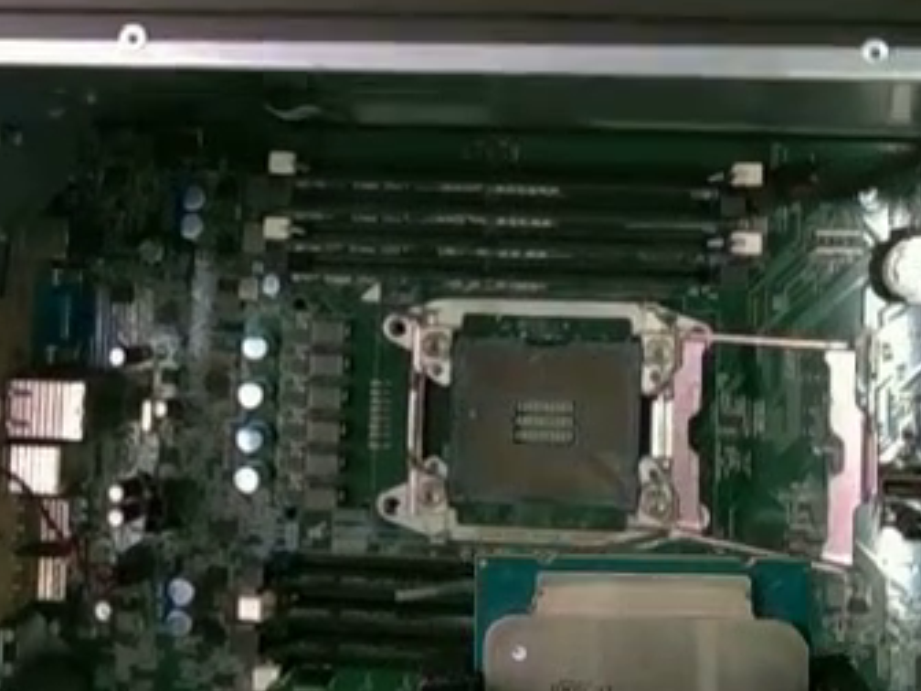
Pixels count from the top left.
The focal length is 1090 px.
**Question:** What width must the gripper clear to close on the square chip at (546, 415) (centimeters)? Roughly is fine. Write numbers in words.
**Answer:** Six centimetres.

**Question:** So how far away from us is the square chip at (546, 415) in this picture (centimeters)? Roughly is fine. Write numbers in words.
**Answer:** Thirty-four centimetres.

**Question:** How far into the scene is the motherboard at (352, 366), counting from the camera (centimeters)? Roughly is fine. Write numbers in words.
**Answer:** Thirty-four centimetres.

